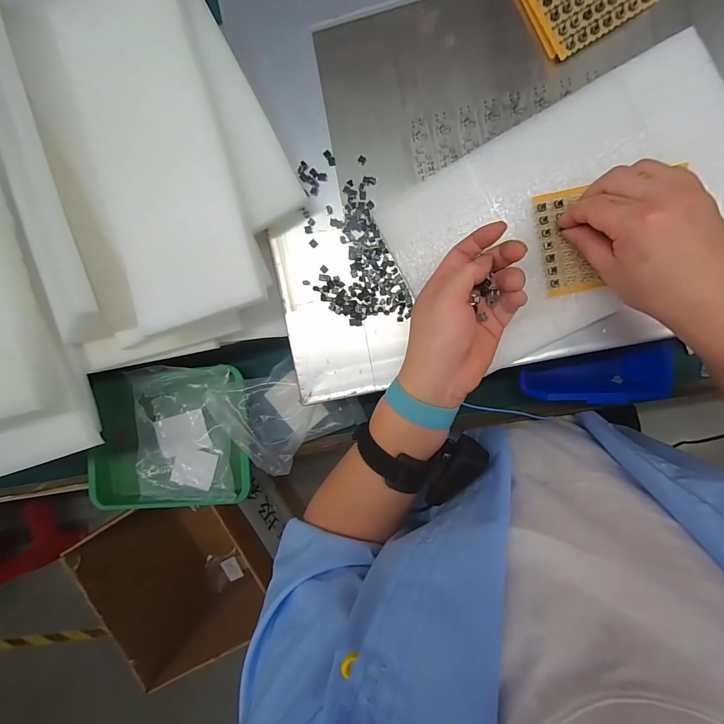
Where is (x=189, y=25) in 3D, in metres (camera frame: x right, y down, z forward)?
(-0.148, -0.289, 0.313)

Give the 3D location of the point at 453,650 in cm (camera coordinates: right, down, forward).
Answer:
(4.7, 14.9, 18.8)

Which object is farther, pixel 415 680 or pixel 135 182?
pixel 135 182

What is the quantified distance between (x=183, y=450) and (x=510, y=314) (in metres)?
0.41

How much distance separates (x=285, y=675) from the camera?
0.23m

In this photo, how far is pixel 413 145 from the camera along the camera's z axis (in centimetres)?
34.1

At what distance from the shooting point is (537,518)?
254mm

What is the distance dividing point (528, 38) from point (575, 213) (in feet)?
0.57

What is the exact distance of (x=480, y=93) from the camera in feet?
1.09

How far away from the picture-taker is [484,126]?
333 mm

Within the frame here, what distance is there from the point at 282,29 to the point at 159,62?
12.1 centimetres

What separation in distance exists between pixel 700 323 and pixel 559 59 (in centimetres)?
25.3

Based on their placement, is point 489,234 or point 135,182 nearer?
point 489,234

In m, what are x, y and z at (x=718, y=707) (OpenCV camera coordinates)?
(0.142, 0.137, 0.145)

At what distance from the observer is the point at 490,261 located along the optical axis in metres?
0.28

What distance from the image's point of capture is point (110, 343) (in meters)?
0.38

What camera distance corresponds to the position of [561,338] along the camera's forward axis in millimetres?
328

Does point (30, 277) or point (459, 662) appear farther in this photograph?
point (30, 277)

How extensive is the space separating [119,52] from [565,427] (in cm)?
57.3

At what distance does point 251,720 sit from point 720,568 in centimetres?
28.6

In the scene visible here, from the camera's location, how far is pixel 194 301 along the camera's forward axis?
0.35 meters

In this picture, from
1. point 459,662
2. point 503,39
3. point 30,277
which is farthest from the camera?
point 30,277

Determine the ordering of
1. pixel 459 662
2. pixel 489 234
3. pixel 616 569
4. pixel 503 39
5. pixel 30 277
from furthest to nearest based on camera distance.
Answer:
pixel 30 277
pixel 503 39
pixel 489 234
pixel 616 569
pixel 459 662
